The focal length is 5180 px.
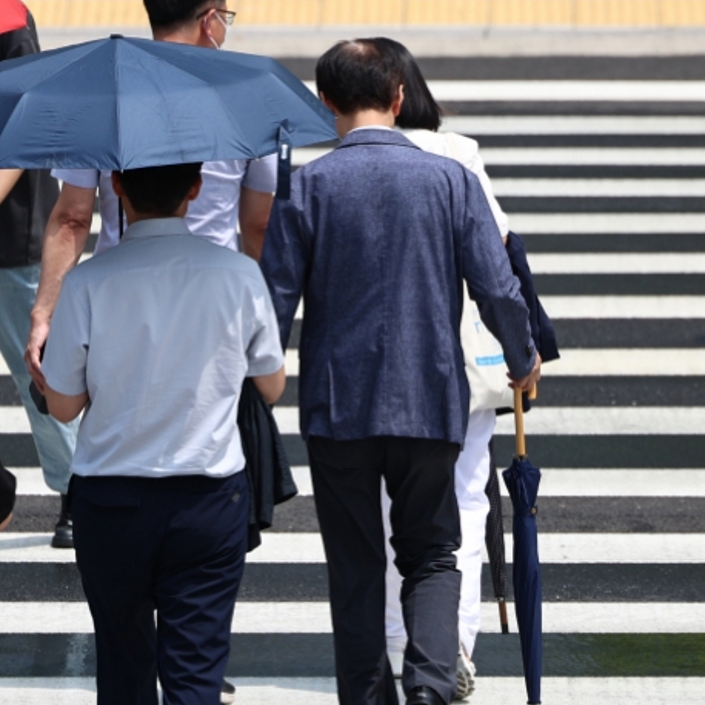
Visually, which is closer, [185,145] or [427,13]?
[185,145]

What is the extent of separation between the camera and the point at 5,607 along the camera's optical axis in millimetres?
14582

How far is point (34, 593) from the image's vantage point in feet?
48.6

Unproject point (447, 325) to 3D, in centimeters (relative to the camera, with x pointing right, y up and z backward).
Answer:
(21, 6, -1146)

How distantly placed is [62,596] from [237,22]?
44.5ft

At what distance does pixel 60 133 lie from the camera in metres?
10.3

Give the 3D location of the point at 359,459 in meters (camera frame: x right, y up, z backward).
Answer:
(0.02, -0.24, -11.49)

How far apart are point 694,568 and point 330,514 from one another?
3.68m

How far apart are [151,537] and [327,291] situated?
110 centimetres

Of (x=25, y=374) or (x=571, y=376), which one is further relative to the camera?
(x=571, y=376)

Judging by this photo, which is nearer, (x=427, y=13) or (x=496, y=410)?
(x=496, y=410)

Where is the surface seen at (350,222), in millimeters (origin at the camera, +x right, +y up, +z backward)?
(-5, 286, -11384)

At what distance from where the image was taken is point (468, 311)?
12552 mm

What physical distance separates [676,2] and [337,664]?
18.1 metres

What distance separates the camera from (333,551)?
11680 mm

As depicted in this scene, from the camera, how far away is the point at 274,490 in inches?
457

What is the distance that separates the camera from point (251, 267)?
10631mm

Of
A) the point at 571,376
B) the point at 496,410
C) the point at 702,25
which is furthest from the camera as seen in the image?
the point at 702,25

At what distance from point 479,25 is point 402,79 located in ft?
56.3

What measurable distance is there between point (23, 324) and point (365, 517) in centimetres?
367

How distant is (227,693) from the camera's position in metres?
13.2

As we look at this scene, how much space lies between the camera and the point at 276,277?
11.4 meters

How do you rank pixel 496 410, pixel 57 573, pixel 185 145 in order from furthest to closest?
pixel 57 573, pixel 496 410, pixel 185 145
